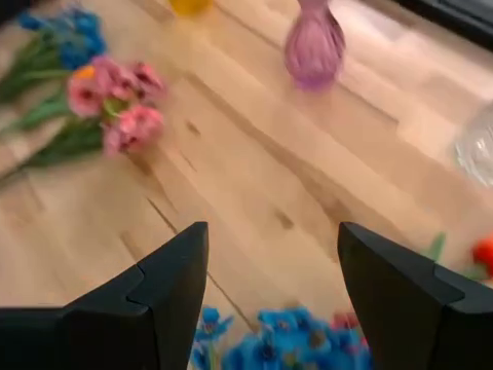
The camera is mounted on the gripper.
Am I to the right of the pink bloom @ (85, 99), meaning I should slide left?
Yes
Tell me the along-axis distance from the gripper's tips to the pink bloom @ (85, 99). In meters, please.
0.225
